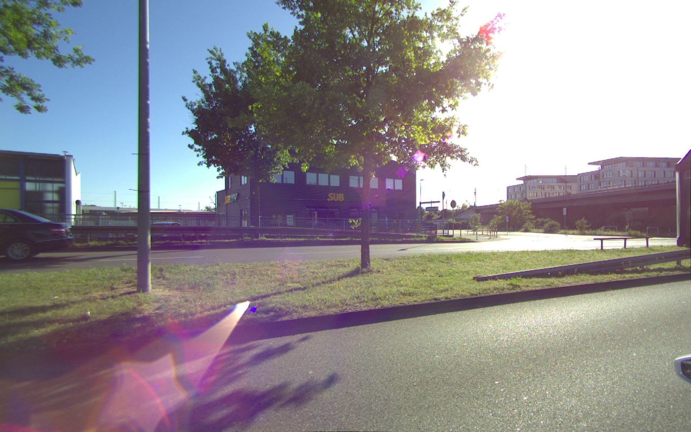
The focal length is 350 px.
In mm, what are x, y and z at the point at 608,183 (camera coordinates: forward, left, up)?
(59910, -43960, 5741)

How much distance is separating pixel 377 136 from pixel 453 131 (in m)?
2.39

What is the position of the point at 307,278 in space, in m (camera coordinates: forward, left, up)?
(7.58, 0.86, -1.22)

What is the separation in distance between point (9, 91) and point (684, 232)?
27.2 meters

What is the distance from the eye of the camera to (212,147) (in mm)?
15526

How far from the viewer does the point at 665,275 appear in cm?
946

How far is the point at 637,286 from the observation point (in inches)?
325

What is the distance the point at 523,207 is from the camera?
2869 inches

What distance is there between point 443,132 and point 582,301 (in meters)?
4.07

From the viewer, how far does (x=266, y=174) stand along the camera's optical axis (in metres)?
17.6

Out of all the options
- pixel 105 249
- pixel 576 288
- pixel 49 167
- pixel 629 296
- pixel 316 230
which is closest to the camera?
pixel 629 296

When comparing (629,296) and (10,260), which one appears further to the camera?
(10,260)

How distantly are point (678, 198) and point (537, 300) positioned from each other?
62.8 feet

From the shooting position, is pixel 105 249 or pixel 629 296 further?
pixel 105 249

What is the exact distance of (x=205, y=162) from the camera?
16897 mm

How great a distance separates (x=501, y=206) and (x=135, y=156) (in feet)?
248

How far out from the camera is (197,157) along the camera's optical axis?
16.8 metres

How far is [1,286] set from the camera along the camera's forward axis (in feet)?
19.0

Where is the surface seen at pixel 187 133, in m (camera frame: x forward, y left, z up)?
(16.74, 7.58, 3.88)

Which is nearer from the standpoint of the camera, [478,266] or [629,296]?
[629,296]

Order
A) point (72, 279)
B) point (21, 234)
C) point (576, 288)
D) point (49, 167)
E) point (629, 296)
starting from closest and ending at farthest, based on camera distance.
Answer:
point (72, 279), point (629, 296), point (576, 288), point (21, 234), point (49, 167)

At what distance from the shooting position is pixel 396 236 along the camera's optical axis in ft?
68.7

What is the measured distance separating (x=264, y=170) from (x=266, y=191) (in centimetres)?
1111
